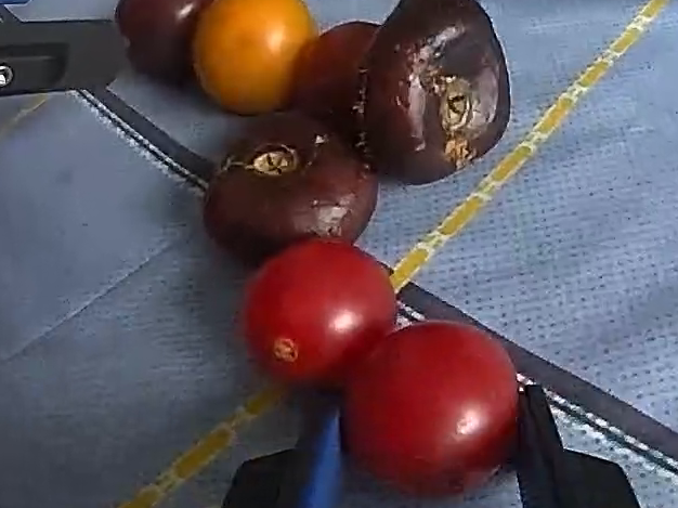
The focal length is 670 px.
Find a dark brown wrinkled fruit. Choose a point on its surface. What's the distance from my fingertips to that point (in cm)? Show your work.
Where the fingertips would meet: at (439, 420), depth ≈ 12.9 cm
Dark brown wrinkled fruit: at (291, 184), depth ≈ 14.9 cm
Forward = object depth - fingertip depth = 14.9 - 12.9 = 2.0 cm
Right of the fingertips ≈ -3.3 cm
Down from the fingertips ≈ -4.8 cm
Total distance = sqrt(forward^2 + right^2 + down^2) = sqrt(2.0^2 + (-3.3)^2 + (-4.8)^2) = 6.2 cm
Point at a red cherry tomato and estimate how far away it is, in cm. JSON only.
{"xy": [432, 406], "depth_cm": 10.8}
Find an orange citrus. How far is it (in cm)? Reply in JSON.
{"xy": [253, 47], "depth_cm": 17.0}
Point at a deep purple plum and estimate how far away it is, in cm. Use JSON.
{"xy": [167, 16], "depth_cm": 18.7}
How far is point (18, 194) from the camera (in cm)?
18.5
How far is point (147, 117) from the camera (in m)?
0.199
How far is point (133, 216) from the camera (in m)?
0.174
